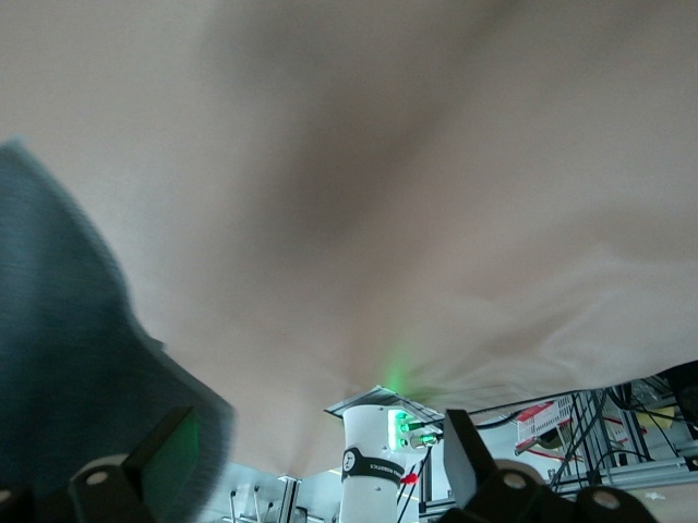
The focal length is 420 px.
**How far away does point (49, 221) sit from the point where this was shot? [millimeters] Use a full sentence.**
Point (49, 221) appears at a camera distance of 218 millimeters.

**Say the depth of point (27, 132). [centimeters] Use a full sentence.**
The distance between the lens and point (27, 132) is 47 centimeters.

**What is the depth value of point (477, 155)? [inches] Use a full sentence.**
Looking through the camera, point (477, 155) is about 17 inches away.

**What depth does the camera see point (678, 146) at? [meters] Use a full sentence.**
Point (678, 146) is at a depth of 0.40 meters.

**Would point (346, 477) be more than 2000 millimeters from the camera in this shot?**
no

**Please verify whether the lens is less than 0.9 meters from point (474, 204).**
yes

